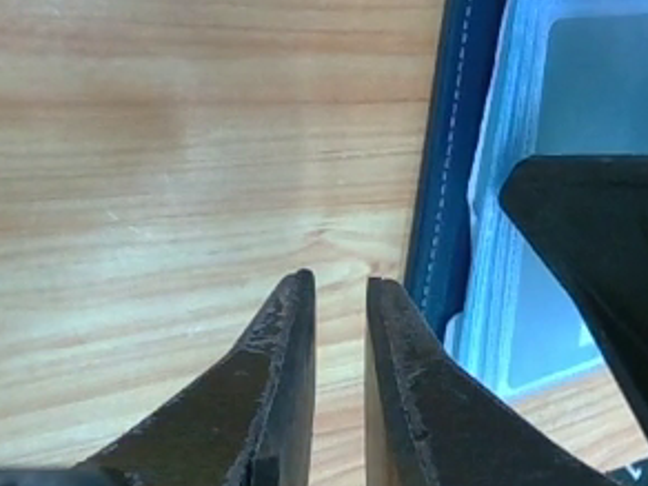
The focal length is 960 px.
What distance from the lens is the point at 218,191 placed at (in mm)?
182

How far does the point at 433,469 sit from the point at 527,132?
13.4 cm

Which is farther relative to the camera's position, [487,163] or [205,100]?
[487,163]

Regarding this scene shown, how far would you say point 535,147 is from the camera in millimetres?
204

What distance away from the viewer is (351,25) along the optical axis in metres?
0.184

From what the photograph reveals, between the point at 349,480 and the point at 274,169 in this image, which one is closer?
the point at 274,169

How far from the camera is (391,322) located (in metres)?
0.120

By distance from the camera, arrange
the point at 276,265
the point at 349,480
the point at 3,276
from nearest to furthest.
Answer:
1. the point at 3,276
2. the point at 276,265
3. the point at 349,480

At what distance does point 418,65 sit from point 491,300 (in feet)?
0.182

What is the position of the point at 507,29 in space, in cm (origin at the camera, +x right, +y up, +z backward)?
(3.7, 4.4, -19.3)

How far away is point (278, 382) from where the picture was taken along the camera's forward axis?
100 mm

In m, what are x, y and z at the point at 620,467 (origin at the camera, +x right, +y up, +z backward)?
(0.088, -0.066, -0.286)

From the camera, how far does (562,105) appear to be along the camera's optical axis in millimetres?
204

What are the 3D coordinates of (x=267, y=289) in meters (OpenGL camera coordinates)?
(-0.011, -0.009, -0.197)

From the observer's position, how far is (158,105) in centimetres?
17.0

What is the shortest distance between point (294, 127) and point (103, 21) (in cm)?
4.3

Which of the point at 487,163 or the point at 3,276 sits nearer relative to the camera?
the point at 3,276

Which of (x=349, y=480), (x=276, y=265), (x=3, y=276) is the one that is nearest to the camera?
(x=3, y=276)

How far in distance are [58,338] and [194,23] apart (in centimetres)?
6.2

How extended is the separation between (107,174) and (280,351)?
73 millimetres

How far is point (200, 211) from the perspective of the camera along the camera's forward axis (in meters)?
0.182

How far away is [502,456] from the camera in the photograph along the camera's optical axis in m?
0.082

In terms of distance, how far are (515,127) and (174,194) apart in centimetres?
7.3
